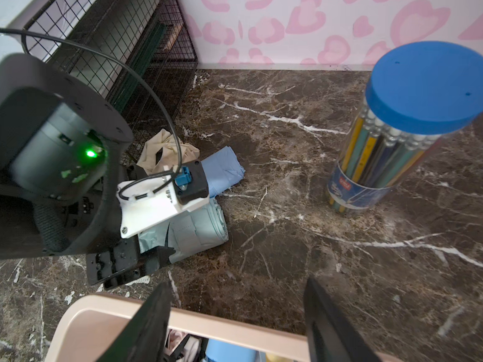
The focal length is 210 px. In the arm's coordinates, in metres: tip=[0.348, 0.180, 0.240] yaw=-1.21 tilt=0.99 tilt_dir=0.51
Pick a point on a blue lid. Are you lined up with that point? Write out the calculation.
Blue lid: at (432, 83)
Spot straight below the gripper: (267, 300)
Offset right in the picture: about 0.130 m
Offset up in the picture: about 0.115 m
Picture right, in the arm's axes = (cos(yaw), sin(yaw)) = (cos(-1.21), sin(-1.21)) = (0.353, -0.936)
Picture up, in the arm's axes = (-sin(yaw), cos(yaw)) = (0.936, 0.353)
Move = offset right * picture right + offset up * picture up = 0.130 * (0.353, -0.936) + 0.115 * (0.936, 0.353) = (0.154, -0.081) m
New position = tip + move = (0.348, 0.180) + (0.154, -0.081) = (0.502, 0.099) m
Length of the move = sqrt(0.154^2 + (-0.081)^2) = 0.174 m
Lined up (within 0.02 m)? 0.174 >= 0.02, so no
